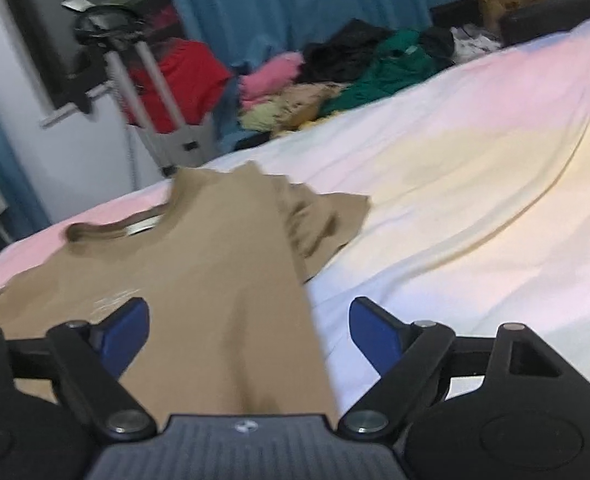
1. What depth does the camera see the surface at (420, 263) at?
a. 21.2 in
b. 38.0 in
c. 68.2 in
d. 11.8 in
d
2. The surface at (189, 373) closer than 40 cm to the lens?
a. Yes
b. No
a
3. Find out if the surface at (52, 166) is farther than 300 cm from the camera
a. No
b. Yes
a
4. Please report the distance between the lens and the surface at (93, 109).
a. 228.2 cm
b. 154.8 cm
b
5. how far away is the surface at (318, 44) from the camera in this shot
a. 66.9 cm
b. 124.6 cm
b
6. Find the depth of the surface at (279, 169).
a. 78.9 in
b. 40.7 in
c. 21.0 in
c
